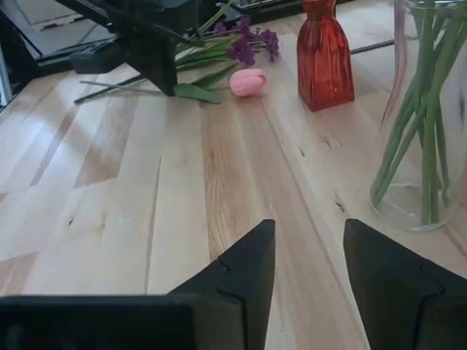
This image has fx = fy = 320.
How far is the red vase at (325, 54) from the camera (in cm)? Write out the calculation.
Physical size ≈ 5.4 cm
Edge pixels: (298, 55), (349, 54)
Size in the image = √((349 − 298)² + (55 − 54)²) = 51 px
Distance = focal length × physical size ÷ size in the image = 320 × 5.4 ÷ 51 = 33.9 cm
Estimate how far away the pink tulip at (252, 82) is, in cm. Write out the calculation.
Physical size ≈ 4.5 cm
Edge pixels: (230, 82), (266, 82)
Size in the image = 266 − 230 = 36 px
Distance = focal length × physical size ÷ size in the image = 320 × 4.5 ÷ 36 = 40.0 cm
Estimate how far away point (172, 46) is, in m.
0.389
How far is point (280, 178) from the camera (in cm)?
27.4
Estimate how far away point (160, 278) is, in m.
0.215
